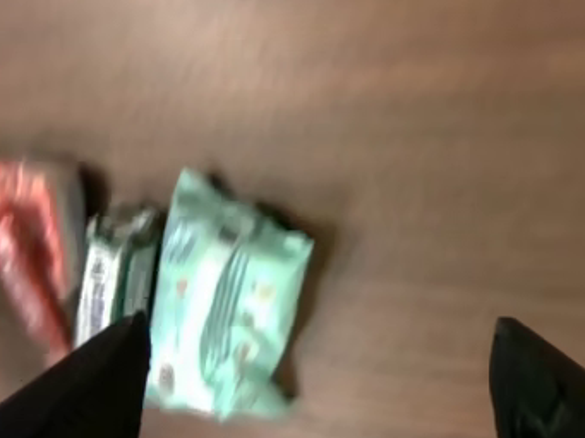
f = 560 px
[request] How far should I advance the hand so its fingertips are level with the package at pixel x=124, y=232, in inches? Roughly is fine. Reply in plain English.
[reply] Projected onto the approach axis, the distance from the fingertips to the package at pixel x=124, y=232 comes to 7in.
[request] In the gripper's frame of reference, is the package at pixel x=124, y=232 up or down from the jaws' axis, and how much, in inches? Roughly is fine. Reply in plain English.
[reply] The up/down offset of the package at pixel x=124, y=232 from the tool axis, in the gripper frame, is 4in down.
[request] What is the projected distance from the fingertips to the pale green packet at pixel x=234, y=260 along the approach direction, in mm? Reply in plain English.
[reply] Along the gripper's pointing direction, the pale green packet at pixel x=234, y=260 lies ahead of the fingertips by 126mm.
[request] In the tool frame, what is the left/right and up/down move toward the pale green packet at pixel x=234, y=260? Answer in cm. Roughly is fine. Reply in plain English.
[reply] The in-plane displacement from the gripper axis to the pale green packet at pixel x=234, y=260 amounts to 4cm to the left and 8cm down.
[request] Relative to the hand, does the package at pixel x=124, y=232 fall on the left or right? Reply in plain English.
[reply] To bring the tool in line with the package at pixel x=124, y=232, nudge it left.
